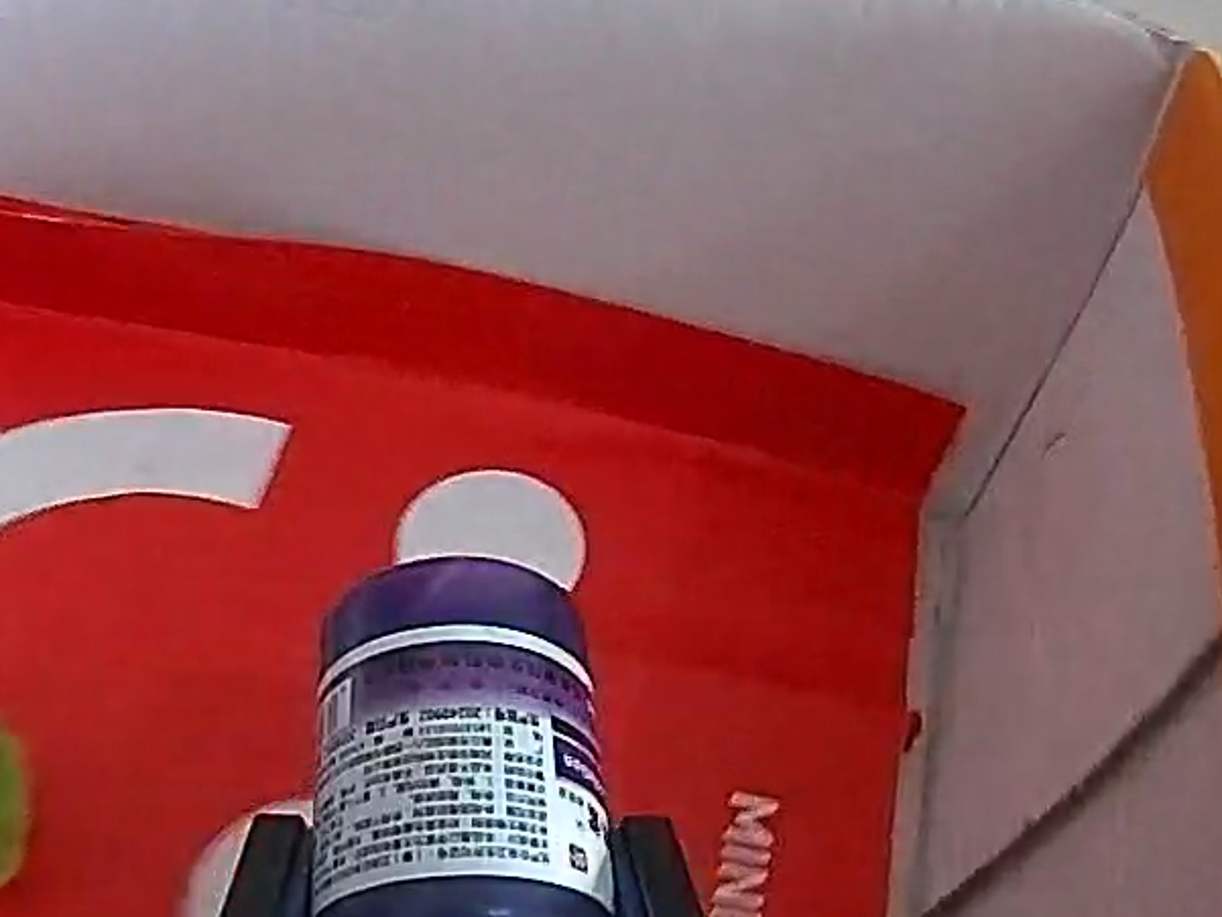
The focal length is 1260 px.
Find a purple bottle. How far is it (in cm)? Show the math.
Pixel: (466, 913)
Edges: (314, 884), (611, 884)
Apparent size = 611 - 314 = 297 px
Physical size ~ 2.5 cm
Distance = focal length * physical size / apparent size = 1260 * 2.5 / 297 = 10.6 cm
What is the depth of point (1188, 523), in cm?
13.0
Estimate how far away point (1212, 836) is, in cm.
10.9
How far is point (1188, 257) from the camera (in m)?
0.14
